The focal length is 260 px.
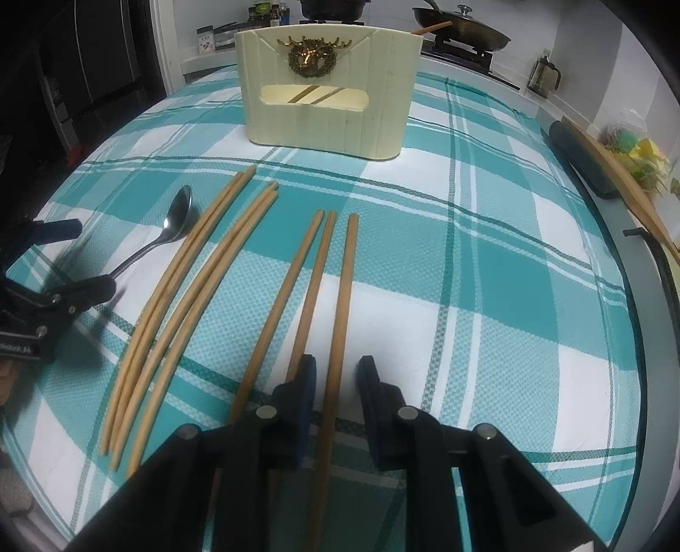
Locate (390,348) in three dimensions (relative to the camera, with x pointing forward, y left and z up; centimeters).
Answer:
(13.1, -2.8, -2.9)

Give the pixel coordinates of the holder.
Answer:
[328, 88]

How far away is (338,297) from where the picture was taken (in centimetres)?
14.4

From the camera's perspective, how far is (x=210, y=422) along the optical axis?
107 mm

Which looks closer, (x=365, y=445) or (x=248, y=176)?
(x=365, y=445)

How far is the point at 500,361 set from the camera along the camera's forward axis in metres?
0.126

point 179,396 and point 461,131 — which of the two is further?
point 461,131

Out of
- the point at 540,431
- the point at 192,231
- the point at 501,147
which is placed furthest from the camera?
the point at 501,147

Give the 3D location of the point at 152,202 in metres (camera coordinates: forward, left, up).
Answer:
(0.185, 0.167, 0.083)

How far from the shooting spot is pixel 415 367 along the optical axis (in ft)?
0.414

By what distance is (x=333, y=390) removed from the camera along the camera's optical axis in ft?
0.393

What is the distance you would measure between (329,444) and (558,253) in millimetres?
242

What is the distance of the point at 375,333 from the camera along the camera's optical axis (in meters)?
0.135

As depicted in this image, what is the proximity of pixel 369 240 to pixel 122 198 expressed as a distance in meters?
0.255

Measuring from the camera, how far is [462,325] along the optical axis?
0.138 m

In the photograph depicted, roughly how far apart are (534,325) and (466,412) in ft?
0.268

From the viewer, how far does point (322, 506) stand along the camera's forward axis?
9.1cm

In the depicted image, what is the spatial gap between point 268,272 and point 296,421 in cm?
9.7
